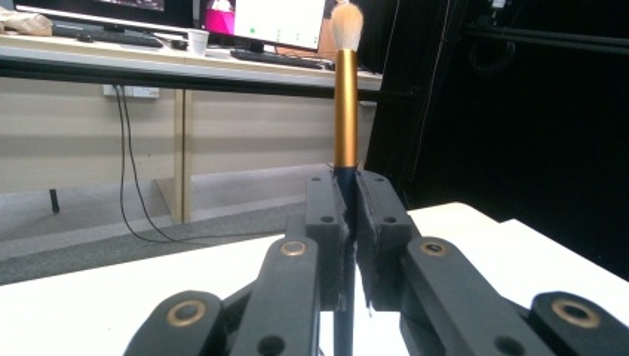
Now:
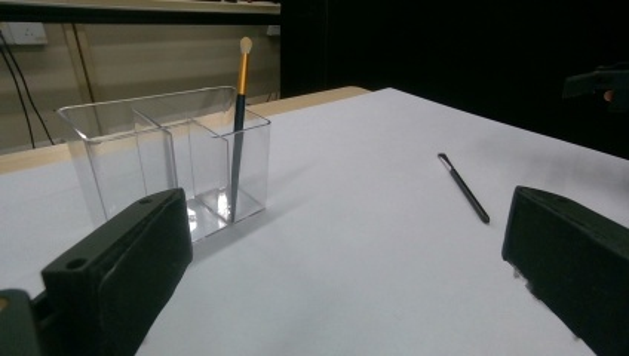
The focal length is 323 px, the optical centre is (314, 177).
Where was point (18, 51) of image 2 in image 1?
[132, 101]
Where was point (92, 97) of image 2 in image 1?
[184, 146]
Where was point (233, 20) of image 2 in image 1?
[331, 94]
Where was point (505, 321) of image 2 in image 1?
out of view
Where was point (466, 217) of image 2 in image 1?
out of view
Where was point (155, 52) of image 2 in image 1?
[249, 111]
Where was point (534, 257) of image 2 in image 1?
on the gripper
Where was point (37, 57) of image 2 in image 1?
[147, 107]
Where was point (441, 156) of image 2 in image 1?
out of view
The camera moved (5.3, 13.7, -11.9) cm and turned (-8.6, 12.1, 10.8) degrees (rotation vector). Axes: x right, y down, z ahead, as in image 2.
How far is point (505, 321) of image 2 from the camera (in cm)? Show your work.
In image 1: out of view, so can't triangulate
Depth ≈ 22.3 cm
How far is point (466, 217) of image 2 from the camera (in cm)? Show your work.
In image 1: out of view, so can't triangulate
Depth ≈ 32.7 cm
